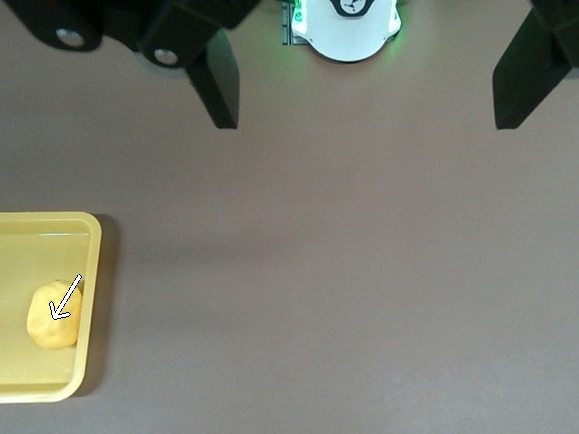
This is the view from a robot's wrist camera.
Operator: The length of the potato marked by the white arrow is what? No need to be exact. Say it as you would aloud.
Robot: three inches
